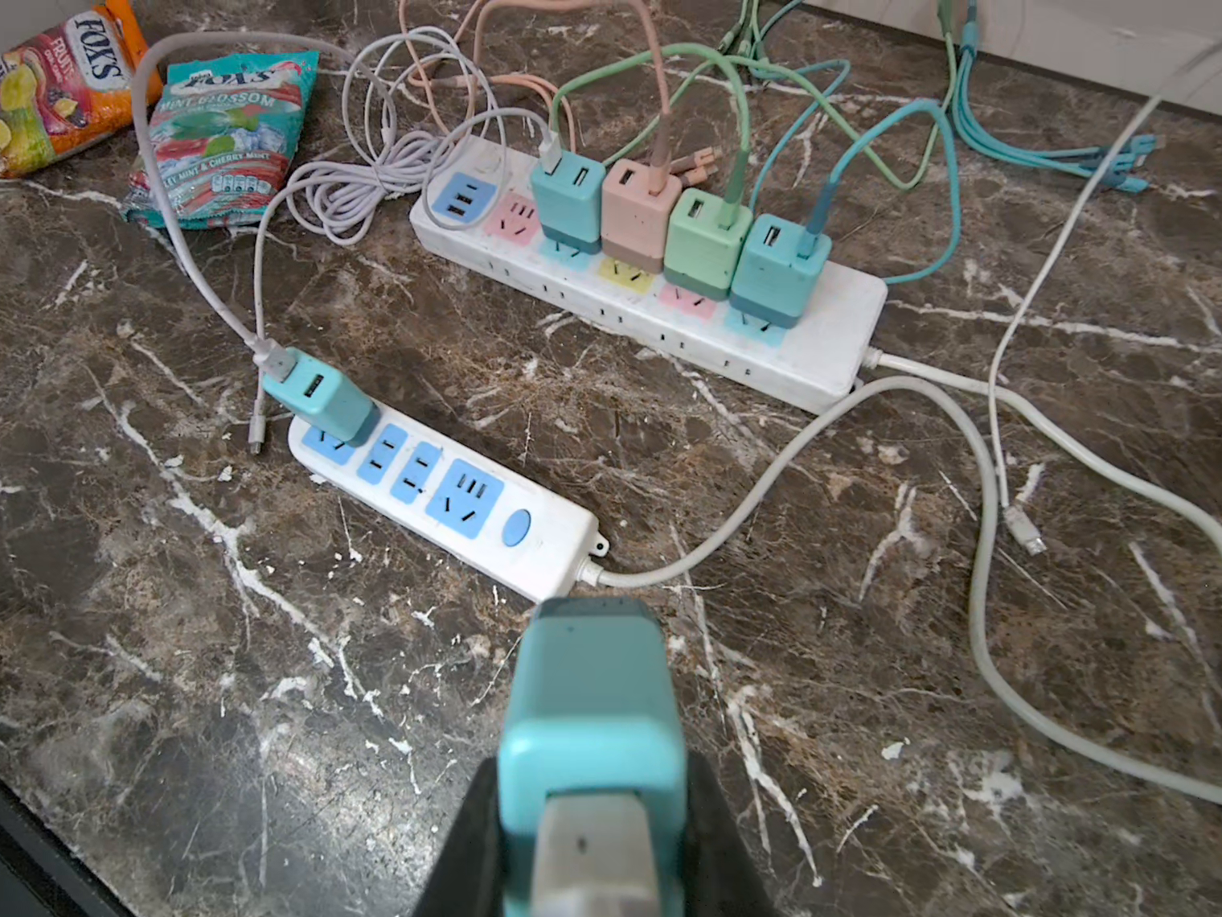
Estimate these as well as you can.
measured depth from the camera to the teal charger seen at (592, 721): 7.1 centimetres
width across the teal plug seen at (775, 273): 4.0 centimetres
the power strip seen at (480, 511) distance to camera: 29.2 centimetres
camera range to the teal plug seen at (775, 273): 27.5 centimetres
